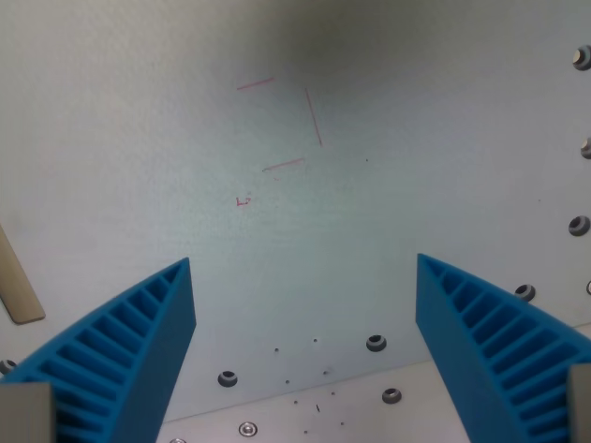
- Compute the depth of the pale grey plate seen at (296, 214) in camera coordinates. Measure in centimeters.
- About 34.7 centimeters
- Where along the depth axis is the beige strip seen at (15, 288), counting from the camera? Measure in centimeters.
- About 36.2 centimeters
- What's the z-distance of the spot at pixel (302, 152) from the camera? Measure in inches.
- About 13.0 inches
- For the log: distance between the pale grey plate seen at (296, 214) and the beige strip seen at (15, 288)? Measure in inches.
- About 7.3 inches
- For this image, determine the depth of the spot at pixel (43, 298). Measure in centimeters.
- About 36.7 centimeters
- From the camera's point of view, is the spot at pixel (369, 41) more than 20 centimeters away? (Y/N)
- Y
